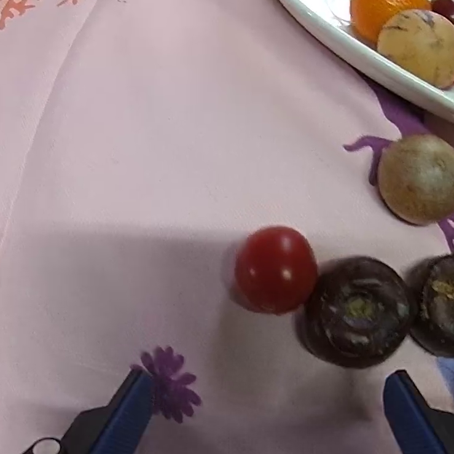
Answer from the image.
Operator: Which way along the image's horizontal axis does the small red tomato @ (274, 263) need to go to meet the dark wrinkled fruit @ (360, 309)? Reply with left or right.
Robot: right
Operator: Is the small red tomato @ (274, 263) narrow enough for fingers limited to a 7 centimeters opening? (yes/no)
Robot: yes
